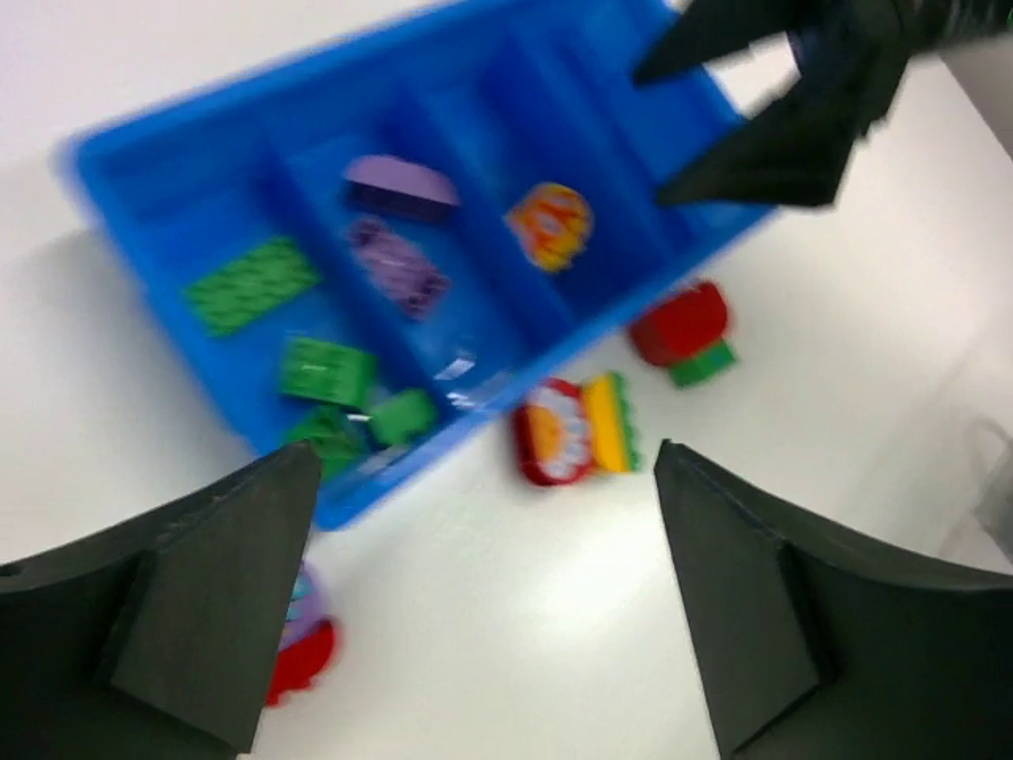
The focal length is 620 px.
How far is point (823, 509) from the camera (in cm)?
45.8
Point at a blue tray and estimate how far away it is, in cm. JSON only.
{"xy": [508, 95], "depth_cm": 41.1}
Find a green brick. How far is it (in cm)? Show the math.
Location: (405, 415)
Edge pixels: (373, 433), (433, 403)
Size in the image = sqrt((433 - 373)^2 + (433 - 403)^2) = 67 px
Real size ≈ 3.5 cm
Depth = focal length * real size / size in the image = 620 * 3.5 / 67 = 32.4 cm
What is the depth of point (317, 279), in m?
0.352
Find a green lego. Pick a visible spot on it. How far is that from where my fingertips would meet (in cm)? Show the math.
Where the fingertips would meet: pixel (484, 458), depth ≈ 14.9 cm
Green lego: pixel (255, 284), depth ≈ 33.8 cm
Ahead = object depth - fingertip depth = 33.8 - 14.9 = 18.9 cm
Right of the fingertips ≈ -13.4 cm
Down from the fingertips ≈ -7.1 cm
Straight-line distance = sqrt(ahead^2 + right^2 + down^2) = sqrt(18.9^2 + (-13.4)^2 + (-7.1)^2) = 24.2 cm
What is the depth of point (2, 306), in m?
0.306
